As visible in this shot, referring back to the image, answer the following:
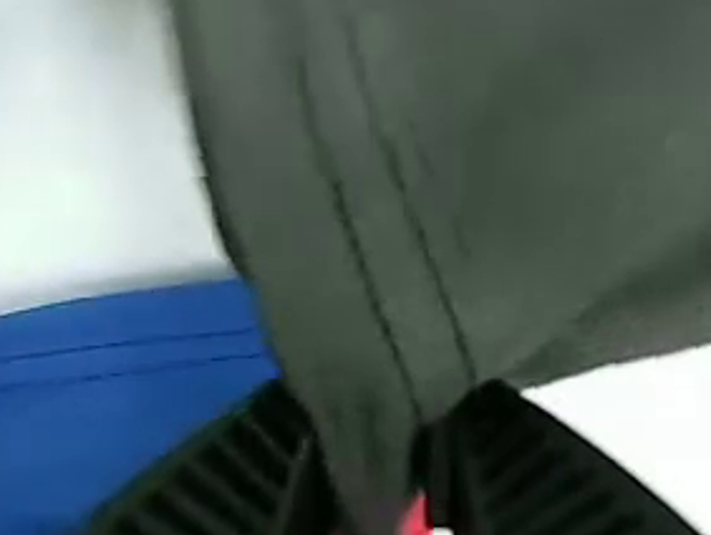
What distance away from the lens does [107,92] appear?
250mm

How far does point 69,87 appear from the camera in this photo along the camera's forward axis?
0.822 feet

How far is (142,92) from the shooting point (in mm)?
249

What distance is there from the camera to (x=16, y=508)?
0.260m

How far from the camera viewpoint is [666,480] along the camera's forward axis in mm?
256

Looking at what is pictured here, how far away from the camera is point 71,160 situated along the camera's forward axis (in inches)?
10.08

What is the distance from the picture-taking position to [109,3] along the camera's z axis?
0.794 feet

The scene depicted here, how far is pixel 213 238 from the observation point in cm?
25.7

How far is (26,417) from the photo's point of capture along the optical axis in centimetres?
26.3
